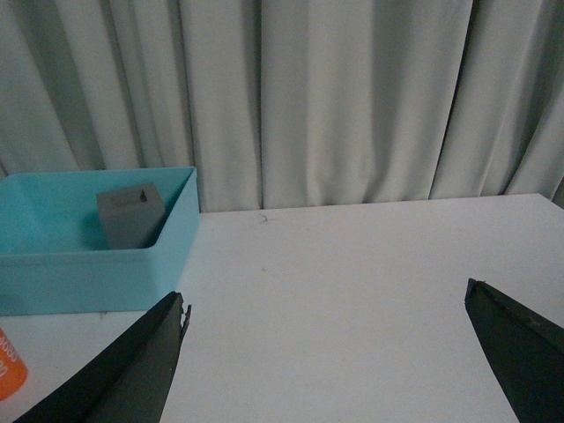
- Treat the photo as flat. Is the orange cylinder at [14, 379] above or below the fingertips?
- In the photo, the orange cylinder at [14, 379] is below the fingertips.
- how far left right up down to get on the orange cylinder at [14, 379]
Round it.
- Move 0.28 metres to the left and 0.25 metres down.
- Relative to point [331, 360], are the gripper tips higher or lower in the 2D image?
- In the 2D image, the gripper tips appear higher than point [331, 360].
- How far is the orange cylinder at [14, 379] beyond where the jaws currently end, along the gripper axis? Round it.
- It's 0.15 metres.
